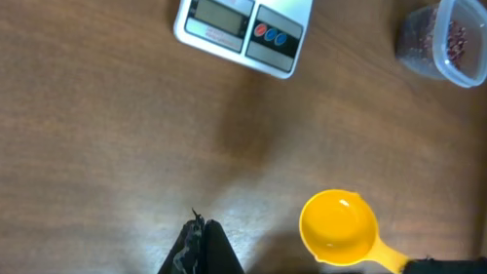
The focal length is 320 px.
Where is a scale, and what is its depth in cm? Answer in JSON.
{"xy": [243, 12], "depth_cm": 32.0}
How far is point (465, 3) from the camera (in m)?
0.46
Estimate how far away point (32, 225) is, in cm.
25.8
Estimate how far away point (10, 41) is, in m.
0.24
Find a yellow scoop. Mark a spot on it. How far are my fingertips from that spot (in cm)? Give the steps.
Where the fingertips would meet: pixel (205, 237), depth ≈ 9.5 cm
Yellow scoop: pixel (339, 230), depth ≈ 29.1 cm
Forward = object depth − fingertip depth = 29.1 − 9.5 = 19.6 cm
Right of the fingertips ≈ 12.1 cm
Down from the fingertips ≈ 6.3 cm
Total distance = √(forward² + right² + down²) = √(19.6² + 12.1² + 6.3²) = 23.9 cm
